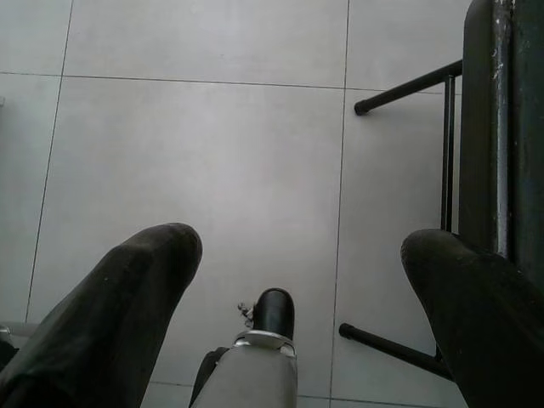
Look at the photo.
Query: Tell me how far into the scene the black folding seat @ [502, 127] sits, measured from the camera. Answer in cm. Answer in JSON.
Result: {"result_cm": 26.7}
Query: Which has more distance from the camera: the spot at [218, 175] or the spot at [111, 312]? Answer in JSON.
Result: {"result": "spot at [218, 175]"}
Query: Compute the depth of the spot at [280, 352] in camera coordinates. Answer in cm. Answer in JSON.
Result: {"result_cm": 32.0}
